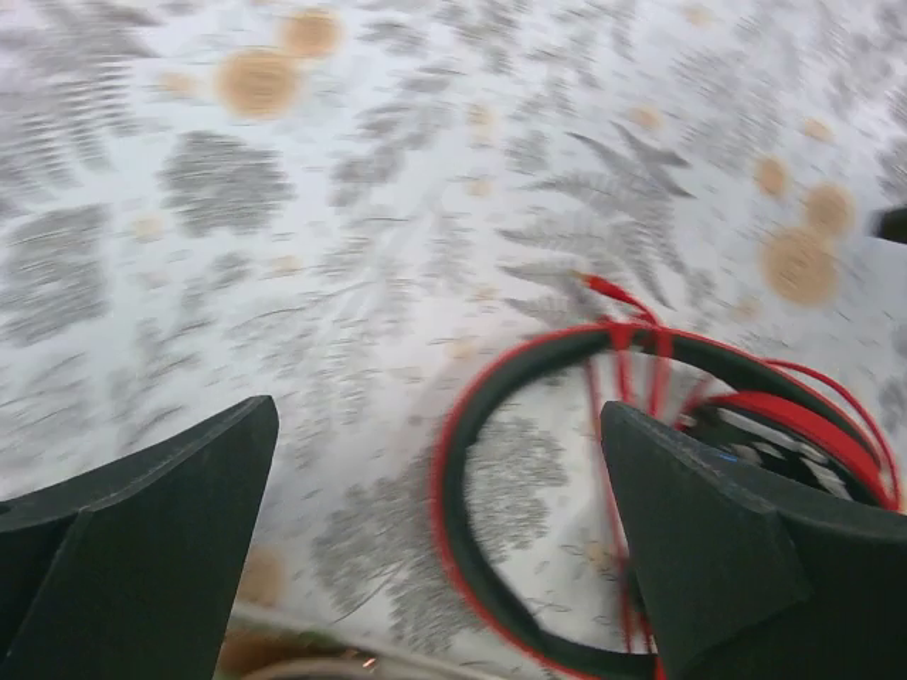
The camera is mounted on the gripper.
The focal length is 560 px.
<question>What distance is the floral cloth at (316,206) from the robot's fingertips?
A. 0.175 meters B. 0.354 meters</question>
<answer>A</answer>
